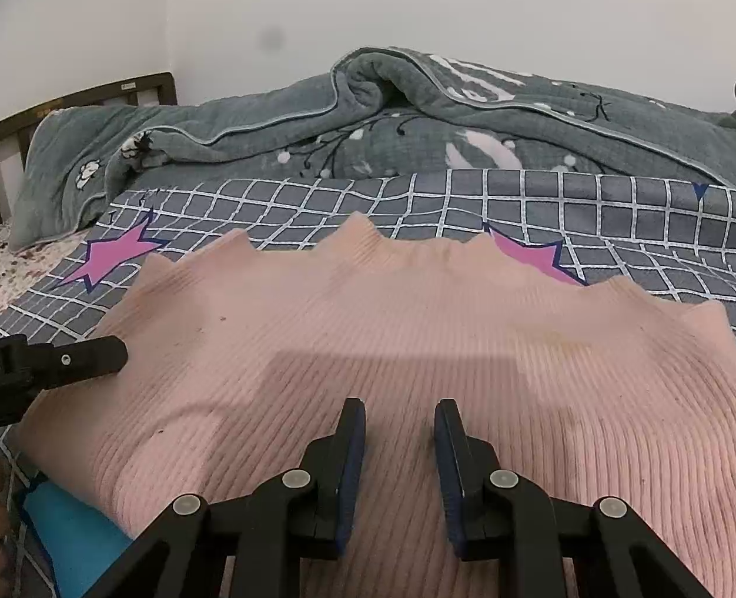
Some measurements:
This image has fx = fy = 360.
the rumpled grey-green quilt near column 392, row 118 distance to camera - 0.43 metres
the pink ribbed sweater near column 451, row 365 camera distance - 0.15 metres
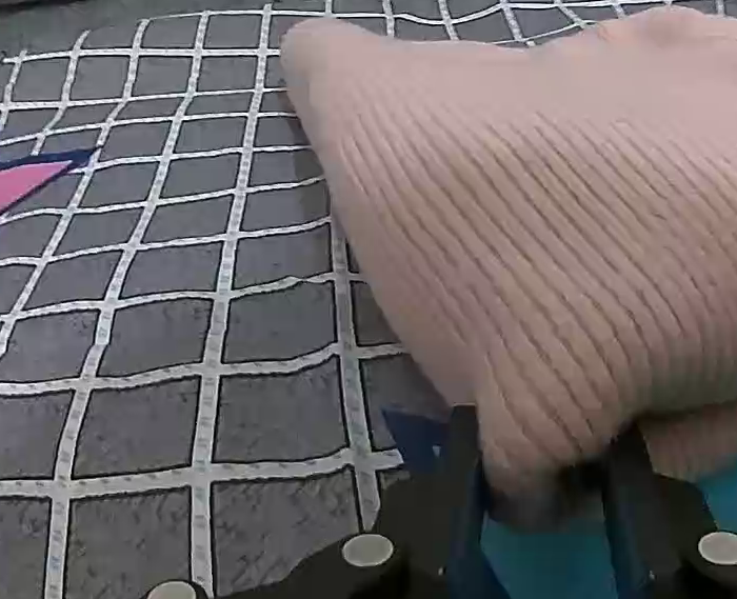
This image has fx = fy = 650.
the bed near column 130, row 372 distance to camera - 0.19 metres
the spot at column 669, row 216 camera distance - 0.11 metres
